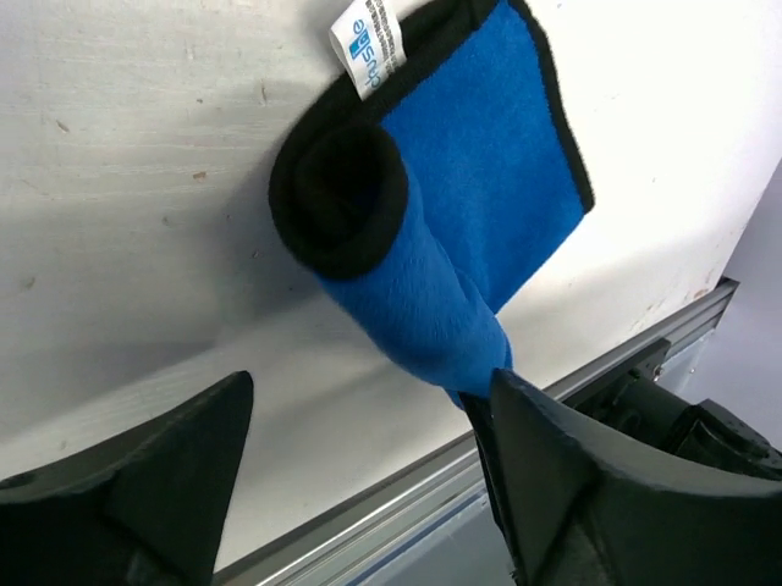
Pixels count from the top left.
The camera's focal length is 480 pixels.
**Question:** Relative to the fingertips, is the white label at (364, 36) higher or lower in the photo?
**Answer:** Higher.

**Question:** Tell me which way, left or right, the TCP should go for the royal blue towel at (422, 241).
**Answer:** Right.

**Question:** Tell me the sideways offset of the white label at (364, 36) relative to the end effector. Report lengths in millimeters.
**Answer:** Left: 2 millimeters.

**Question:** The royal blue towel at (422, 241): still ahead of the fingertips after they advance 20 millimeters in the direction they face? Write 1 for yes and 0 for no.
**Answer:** 1

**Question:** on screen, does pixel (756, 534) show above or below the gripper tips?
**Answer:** Below.

